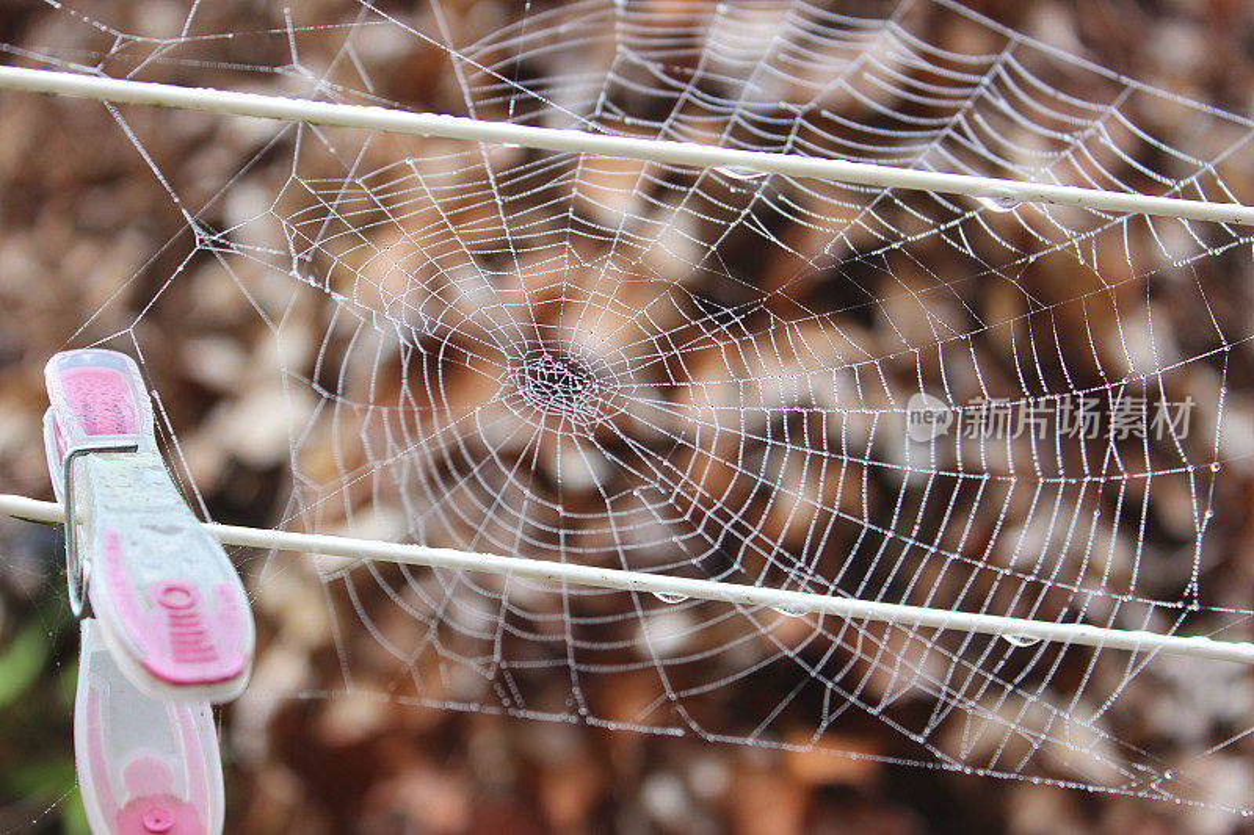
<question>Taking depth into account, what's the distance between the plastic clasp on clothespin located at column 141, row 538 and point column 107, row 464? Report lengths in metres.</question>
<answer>0.026</answer>
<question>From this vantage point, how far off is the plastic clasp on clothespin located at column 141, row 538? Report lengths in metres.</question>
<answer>0.297</answer>
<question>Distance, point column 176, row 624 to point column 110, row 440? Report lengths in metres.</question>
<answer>0.049</answer>
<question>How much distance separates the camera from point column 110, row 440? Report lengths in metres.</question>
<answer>0.319</answer>
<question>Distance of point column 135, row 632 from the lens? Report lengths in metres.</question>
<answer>0.287</answer>
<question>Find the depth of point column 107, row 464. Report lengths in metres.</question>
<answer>0.316</answer>
